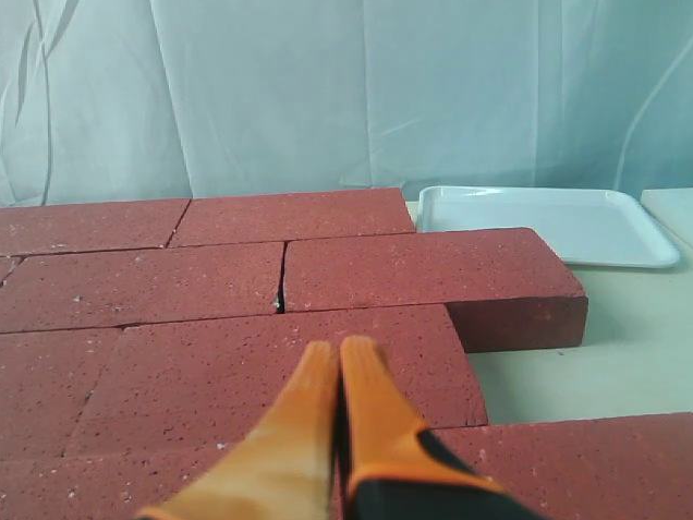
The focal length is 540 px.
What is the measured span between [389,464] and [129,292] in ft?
1.349

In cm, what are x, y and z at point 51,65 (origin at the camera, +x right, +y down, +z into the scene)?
(-35.4, -23.3, 64.1)

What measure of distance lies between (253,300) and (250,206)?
0.613 feet

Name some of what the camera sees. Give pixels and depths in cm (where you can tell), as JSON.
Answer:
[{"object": "brick", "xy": [282, 374]}, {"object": "white tray", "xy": [543, 221], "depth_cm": 63.6}]

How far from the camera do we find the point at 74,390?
345 millimetres

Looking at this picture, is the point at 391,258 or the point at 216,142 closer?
the point at 391,258

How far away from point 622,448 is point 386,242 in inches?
10.34

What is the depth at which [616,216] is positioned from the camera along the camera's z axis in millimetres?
641

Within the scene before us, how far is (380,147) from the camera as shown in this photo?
2.293 ft

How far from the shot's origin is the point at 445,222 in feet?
2.112

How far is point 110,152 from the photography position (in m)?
0.695

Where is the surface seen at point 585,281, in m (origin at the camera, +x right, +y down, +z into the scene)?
(0.230, 0.021, 0.523)

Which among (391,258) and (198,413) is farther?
(391,258)

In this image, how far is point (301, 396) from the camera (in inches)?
3.57

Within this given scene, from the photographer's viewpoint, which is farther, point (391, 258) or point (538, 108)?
point (538, 108)

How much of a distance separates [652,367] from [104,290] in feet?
1.432

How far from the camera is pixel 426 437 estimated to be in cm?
8.0

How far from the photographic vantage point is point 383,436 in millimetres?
80
